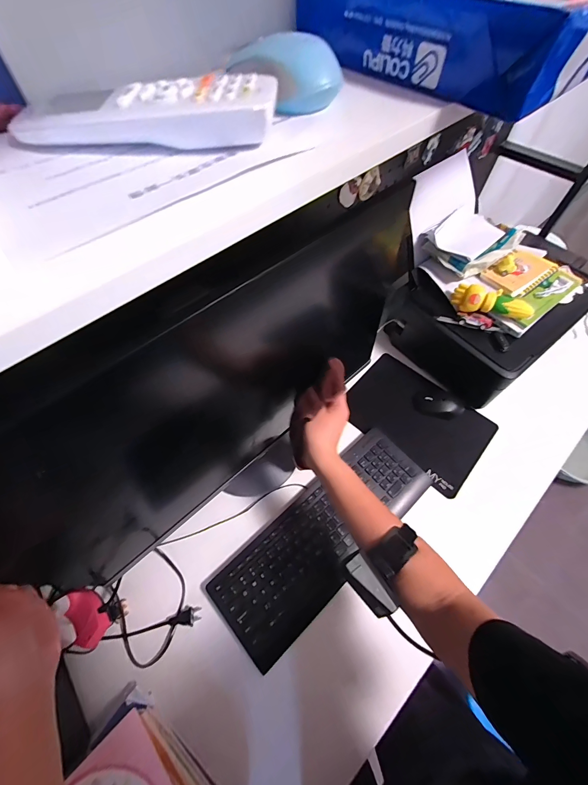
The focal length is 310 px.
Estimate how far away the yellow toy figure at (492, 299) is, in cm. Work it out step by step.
Edges: (450, 298), (533, 308)
Real size: about 15.8 cm
Size in the image = sqrt((533 - 450)^2 + (308 - 298)^2) = 84 px
Distance = focal length * real size / size in the image = 310 * 15.8 / 84 = 58.3 cm
